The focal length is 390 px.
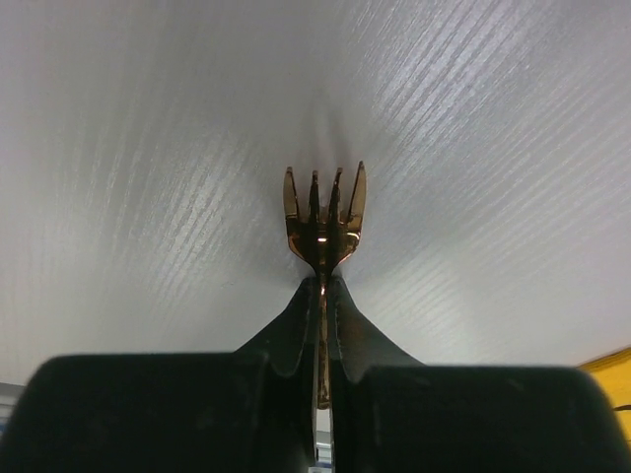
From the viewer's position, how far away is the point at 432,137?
0.094 m

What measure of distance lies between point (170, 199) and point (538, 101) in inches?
3.82

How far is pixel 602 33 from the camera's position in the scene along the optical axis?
75 millimetres

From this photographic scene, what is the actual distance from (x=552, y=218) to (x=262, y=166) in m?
0.087

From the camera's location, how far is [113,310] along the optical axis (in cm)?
15.7

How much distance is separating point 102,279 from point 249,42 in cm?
10.6

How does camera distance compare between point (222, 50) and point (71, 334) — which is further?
point (71, 334)

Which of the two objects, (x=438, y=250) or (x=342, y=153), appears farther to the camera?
(x=438, y=250)

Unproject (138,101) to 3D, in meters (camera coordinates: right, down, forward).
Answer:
(-0.041, -0.030, 0.086)

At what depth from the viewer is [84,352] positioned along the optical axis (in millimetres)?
187

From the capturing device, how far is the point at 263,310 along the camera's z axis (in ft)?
0.512

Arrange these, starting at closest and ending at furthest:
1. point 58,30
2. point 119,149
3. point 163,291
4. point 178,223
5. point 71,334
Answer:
point 58,30, point 119,149, point 178,223, point 163,291, point 71,334

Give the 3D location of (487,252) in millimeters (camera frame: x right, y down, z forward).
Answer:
(56, 5, 128)

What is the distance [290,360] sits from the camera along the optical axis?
7.3cm

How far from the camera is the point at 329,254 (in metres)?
0.121

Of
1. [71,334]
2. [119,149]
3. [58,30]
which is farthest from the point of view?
[71,334]

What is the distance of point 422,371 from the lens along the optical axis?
3.3 centimetres

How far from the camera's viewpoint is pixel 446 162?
0.099 m

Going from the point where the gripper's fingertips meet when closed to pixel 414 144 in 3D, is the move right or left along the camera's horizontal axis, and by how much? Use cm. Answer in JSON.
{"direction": "right", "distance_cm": 2.2}

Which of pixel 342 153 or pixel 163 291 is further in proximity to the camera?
pixel 163 291

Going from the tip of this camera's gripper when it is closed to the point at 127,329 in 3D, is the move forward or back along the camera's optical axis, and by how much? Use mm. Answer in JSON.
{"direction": "forward", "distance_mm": 20}

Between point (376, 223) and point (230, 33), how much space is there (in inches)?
2.56

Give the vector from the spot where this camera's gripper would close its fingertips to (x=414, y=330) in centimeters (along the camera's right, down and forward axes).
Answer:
(4.0, 2.2, 2.0)

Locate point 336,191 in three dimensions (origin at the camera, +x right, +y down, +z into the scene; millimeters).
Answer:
(4, -12, 106)

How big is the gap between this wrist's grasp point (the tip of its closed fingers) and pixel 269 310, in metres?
0.025

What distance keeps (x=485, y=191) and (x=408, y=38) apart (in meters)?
0.050

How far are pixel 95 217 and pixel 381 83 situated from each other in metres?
0.091
